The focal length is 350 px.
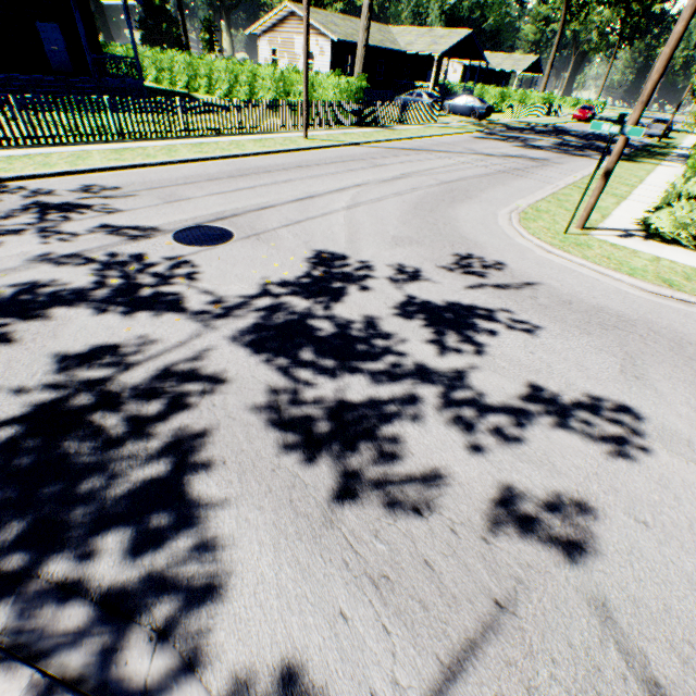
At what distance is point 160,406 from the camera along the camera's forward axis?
11.5 feet

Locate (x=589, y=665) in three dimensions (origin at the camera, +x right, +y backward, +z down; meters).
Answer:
(1.55, -2.23, 2.03)

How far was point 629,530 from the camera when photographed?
2.96 metres

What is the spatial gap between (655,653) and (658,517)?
3.82 ft

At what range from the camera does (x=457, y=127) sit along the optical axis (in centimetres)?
2464

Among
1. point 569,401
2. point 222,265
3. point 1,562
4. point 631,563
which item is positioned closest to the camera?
point 1,562

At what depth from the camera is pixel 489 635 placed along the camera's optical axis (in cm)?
232

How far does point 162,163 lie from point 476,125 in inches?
1006

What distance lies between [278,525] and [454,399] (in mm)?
2286

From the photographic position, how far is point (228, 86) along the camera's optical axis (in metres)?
24.7

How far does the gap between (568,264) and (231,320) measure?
22.5ft

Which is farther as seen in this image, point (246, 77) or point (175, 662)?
point (246, 77)

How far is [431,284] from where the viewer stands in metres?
6.06

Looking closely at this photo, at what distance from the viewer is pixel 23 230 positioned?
6320 mm

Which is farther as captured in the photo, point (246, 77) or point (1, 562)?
point (246, 77)

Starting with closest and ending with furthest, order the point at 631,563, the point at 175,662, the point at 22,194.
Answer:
the point at 175,662 → the point at 631,563 → the point at 22,194

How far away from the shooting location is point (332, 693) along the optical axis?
6.68ft

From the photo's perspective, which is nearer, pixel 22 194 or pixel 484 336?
pixel 484 336

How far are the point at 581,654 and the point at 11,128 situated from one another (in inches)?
644

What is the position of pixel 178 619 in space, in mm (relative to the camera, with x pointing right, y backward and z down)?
(-1076, -2215, 1727)

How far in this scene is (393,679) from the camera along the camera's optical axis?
2109 mm

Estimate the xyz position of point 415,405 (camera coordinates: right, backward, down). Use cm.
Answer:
(75, -384, 63)

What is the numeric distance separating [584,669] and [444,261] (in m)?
5.98
